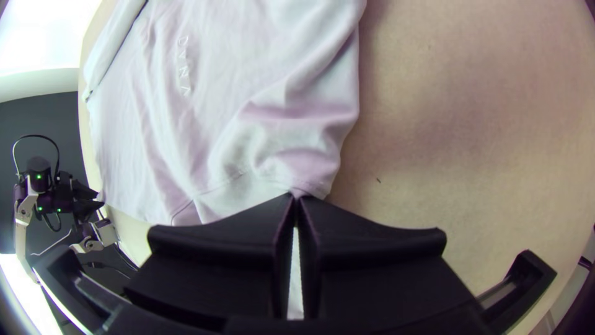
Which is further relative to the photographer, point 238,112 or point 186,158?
point 186,158

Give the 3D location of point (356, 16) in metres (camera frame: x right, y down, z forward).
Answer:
(0.033, -0.068, 0.099)

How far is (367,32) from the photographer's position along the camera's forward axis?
10.4 cm

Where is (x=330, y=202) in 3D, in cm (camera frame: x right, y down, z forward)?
(2.2, 3.9, 13.0)

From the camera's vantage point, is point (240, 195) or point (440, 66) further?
point (240, 195)

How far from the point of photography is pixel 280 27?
4.81 inches

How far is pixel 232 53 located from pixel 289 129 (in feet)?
0.252

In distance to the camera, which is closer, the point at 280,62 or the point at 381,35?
the point at 381,35

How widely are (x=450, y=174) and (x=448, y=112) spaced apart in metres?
0.035

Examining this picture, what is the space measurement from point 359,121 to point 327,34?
0.168 ft

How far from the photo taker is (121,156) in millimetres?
258

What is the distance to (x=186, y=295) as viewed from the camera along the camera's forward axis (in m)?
0.028

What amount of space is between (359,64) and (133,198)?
35.8 cm

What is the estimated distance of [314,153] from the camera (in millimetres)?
107

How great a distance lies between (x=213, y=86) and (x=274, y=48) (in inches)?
2.27

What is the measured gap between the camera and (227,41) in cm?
14.0

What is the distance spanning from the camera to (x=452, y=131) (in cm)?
9.4

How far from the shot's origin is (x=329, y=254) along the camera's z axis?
3.7 centimetres

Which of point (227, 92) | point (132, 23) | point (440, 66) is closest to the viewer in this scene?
point (440, 66)

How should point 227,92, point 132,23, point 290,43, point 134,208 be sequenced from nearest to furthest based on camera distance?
point 290,43
point 227,92
point 132,23
point 134,208

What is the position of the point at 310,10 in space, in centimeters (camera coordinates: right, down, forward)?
(0.8, -7.7, 10.9)

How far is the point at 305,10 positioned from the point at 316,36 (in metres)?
0.023

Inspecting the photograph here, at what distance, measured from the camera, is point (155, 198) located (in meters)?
0.218
